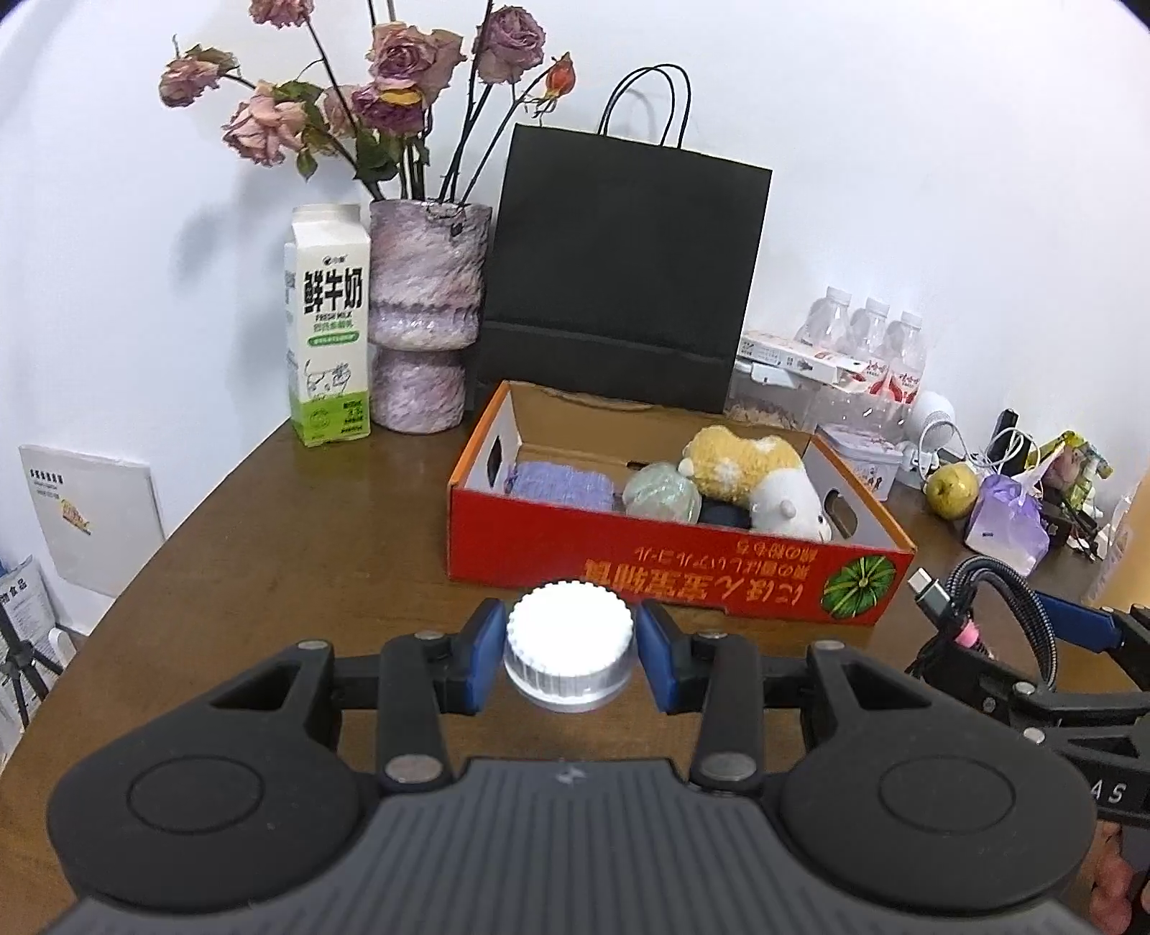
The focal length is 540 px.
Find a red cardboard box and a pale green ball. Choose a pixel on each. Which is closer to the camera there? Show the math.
Red cardboard box: pixel (669, 569), depth ≈ 33.1 cm
Pale green ball: pixel (662, 493), depth ≈ 38.9 cm
Comparison: 33.1 < 38.9
Closer to the camera: red cardboard box
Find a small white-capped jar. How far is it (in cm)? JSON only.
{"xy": [570, 637], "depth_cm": 13.3}
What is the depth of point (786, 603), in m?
0.343
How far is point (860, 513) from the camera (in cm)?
40.7
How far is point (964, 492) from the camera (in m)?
0.514
